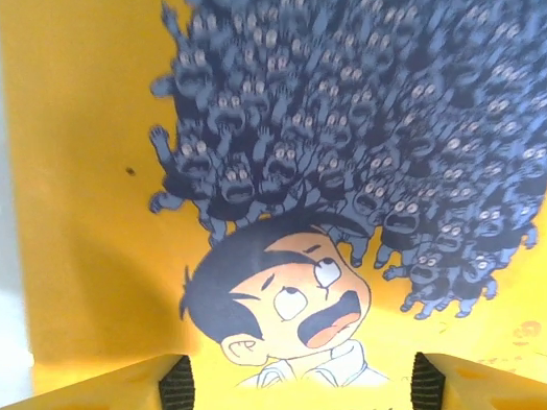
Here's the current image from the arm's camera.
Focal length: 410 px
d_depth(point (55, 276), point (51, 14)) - 0.02 m
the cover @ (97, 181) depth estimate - 0.08 m
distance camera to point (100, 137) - 0.08 m
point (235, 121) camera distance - 0.08 m
